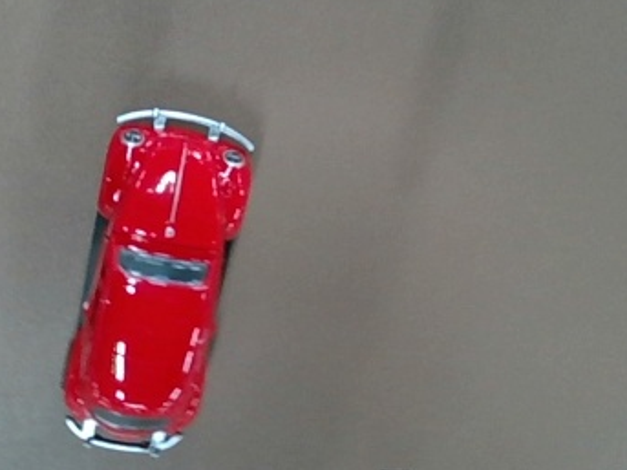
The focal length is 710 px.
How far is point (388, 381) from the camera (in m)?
0.262
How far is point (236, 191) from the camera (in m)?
0.217
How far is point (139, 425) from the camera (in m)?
0.227
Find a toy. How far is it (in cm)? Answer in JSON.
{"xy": [158, 306], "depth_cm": 21.2}
